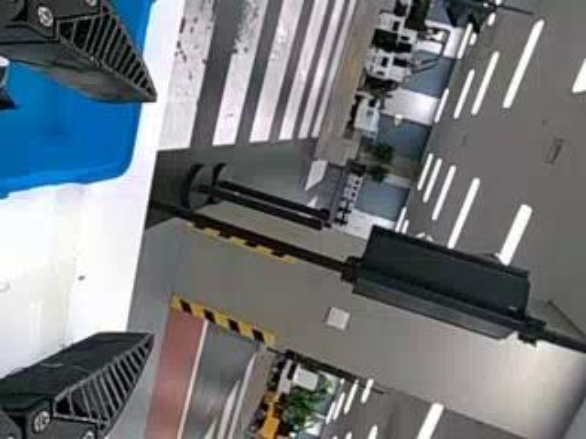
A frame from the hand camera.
Of the spot at pixel (555, 75) and the spot at pixel (403, 139), the shallower in depth is the spot at pixel (555, 75).
The actual distance between the spot at pixel (555, 75) and the spot at pixel (403, 139) is close to 26 feet.
In this photo, of the spot at pixel (224, 79) and the spot at pixel (173, 33), the more distant one is the spot at pixel (224, 79).
